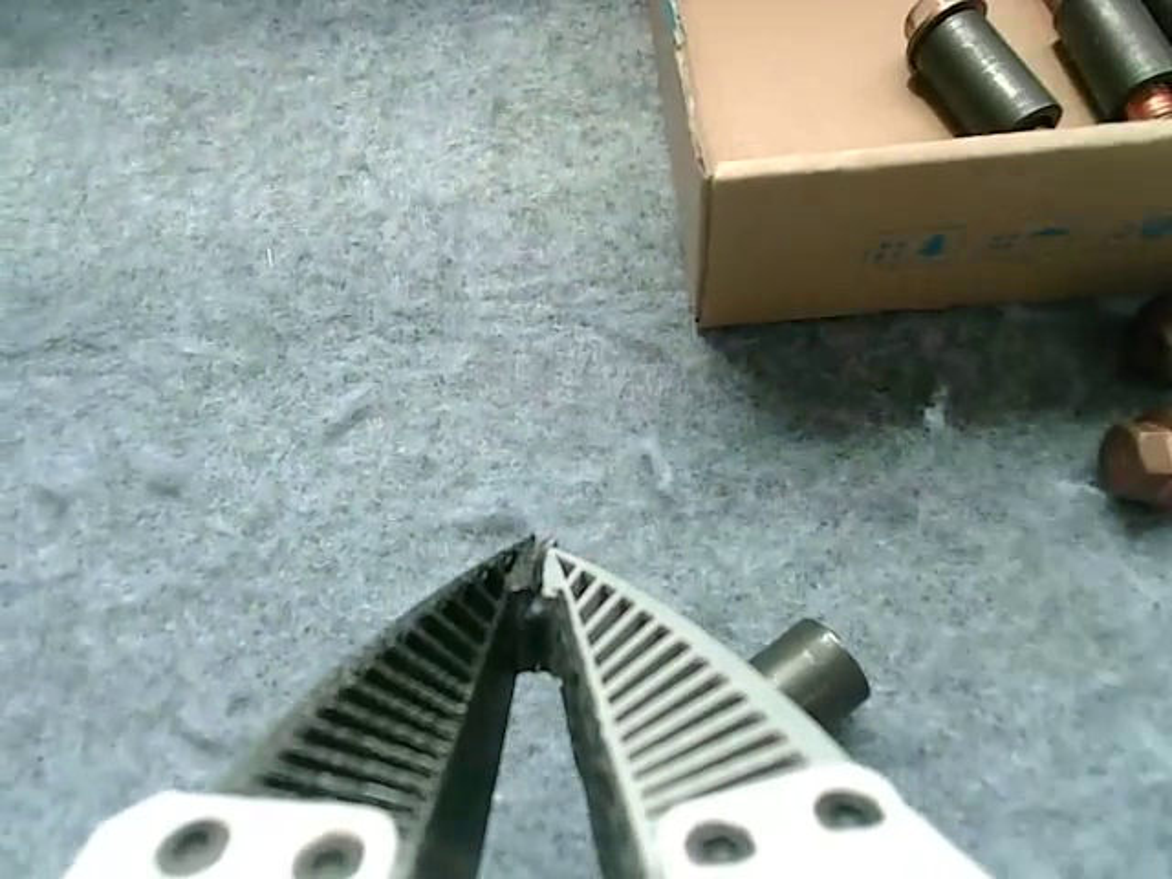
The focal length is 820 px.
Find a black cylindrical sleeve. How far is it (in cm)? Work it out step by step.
Position in the image: (815, 669)
Opposite edges: (780, 637), (853, 709)
Span in the image = √((853 − 780)² + (709 − 637)²) = 103 px
Physical span ≈ 1.7 cm
Depth = focal length × physical span / span in the image = 820 × 1.7 / 103 = 13.5 cm
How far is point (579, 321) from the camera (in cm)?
19.6
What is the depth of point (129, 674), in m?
0.172
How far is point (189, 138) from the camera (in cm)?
23.1
